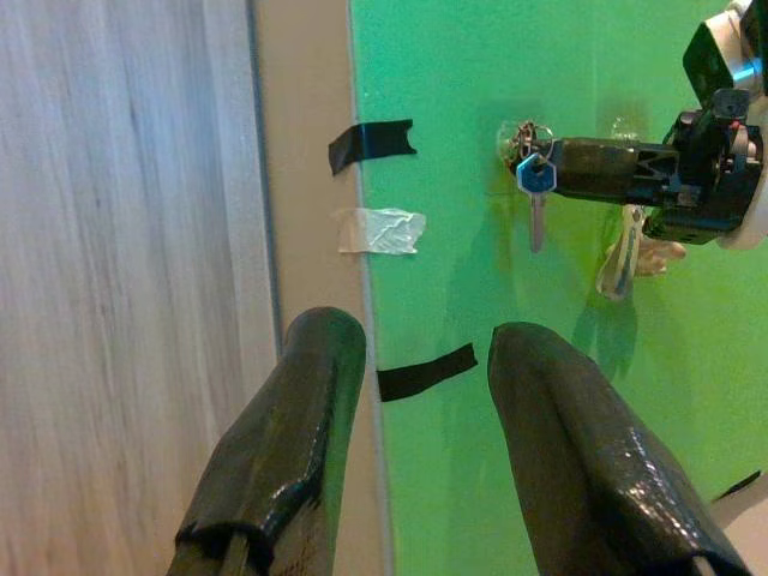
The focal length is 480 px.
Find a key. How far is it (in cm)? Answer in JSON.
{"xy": [537, 173], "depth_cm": 22.4}
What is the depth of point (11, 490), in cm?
29.6
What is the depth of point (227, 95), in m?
0.33
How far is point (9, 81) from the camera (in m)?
0.27
